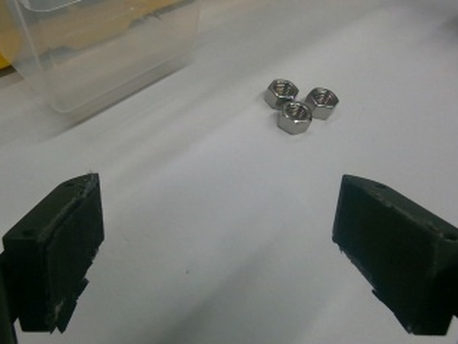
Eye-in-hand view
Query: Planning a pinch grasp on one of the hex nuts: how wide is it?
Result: approximately 2.3 cm
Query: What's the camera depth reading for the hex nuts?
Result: approximately 22.5 cm
